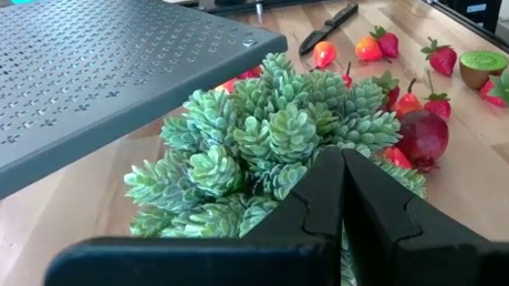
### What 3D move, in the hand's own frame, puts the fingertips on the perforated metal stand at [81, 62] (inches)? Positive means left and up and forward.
[6.6, 0.1, 5.6]

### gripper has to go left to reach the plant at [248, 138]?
Yes.

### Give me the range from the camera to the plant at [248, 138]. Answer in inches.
6.5

